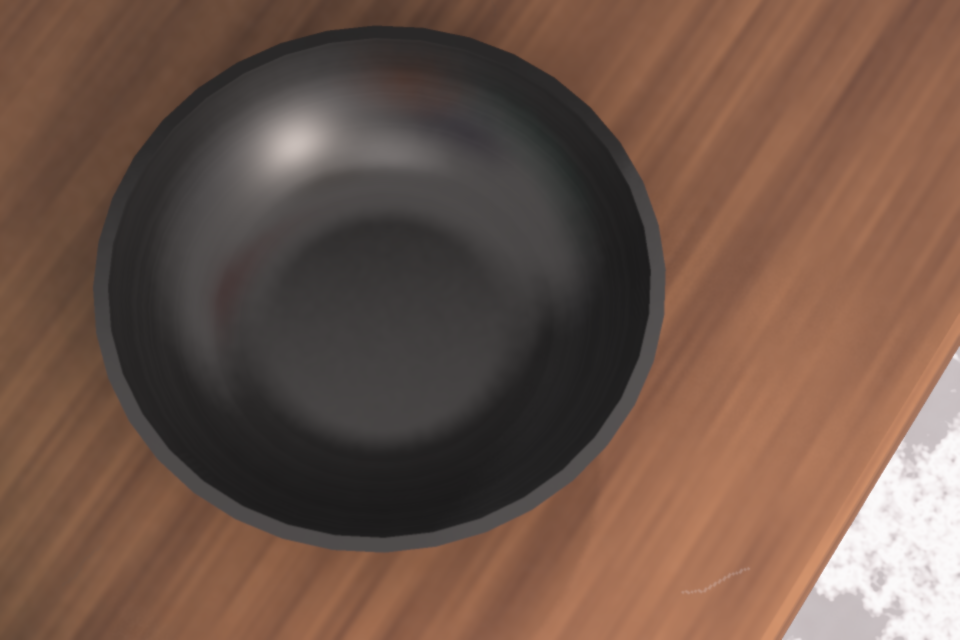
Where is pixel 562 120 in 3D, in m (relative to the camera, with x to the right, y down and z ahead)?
(0.017, -0.042, 0.569)

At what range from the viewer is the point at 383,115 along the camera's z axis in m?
0.582

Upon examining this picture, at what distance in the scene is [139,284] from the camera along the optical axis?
561mm

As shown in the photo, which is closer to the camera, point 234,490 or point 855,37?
point 234,490

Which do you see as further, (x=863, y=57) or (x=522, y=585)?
(x=863, y=57)

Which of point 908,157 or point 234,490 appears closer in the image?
point 234,490

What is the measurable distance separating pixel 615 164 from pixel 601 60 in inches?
1.90

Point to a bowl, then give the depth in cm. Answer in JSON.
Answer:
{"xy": [379, 289], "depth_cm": 57.7}

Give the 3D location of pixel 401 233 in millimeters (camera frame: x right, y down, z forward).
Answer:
(-17, -18, 582)

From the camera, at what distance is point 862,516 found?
1.381 metres

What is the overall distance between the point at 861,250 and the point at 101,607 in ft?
0.581

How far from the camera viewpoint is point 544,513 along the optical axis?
0.563 metres

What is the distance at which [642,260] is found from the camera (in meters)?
0.555

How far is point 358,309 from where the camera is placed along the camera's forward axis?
57.6cm

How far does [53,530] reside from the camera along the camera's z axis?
562 mm

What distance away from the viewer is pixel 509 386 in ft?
1.867

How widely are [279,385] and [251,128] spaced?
5.5 cm

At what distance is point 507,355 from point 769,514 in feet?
0.209
